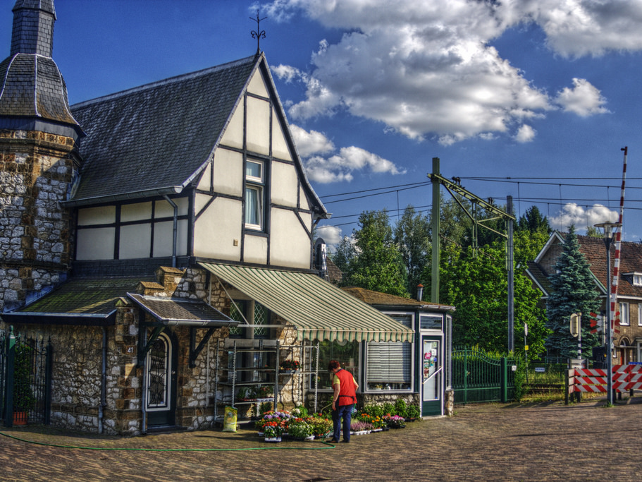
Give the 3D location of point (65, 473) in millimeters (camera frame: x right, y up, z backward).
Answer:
(-3762, -3419, -10658)

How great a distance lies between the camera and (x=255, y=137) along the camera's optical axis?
18.6 m

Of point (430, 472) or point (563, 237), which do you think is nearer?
point (430, 472)

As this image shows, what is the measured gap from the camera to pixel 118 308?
48.9ft

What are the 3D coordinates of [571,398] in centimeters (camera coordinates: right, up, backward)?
(871, -547, -2517)

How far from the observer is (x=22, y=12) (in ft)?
65.3

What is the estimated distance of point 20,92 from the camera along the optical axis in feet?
62.0

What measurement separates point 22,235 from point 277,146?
22.5 feet

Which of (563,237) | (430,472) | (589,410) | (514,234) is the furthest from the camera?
(514,234)

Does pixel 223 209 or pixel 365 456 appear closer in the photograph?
pixel 365 456

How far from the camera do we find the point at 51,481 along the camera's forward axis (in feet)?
32.8

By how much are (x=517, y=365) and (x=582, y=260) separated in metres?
16.7

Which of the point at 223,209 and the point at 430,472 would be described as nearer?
the point at 430,472

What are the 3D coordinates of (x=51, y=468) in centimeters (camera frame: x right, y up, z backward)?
(-408, -345, -1096)

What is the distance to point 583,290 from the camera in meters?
39.2

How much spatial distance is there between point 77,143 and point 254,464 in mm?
11350

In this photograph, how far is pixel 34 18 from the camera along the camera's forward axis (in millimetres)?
19973

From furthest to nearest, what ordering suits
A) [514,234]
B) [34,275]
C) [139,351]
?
[514,234], [34,275], [139,351]

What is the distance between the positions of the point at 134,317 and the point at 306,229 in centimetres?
624

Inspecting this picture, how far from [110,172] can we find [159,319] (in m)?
6.03

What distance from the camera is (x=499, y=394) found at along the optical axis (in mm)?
25185

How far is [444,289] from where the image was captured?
142 feet

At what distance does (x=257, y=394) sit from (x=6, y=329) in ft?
21.1
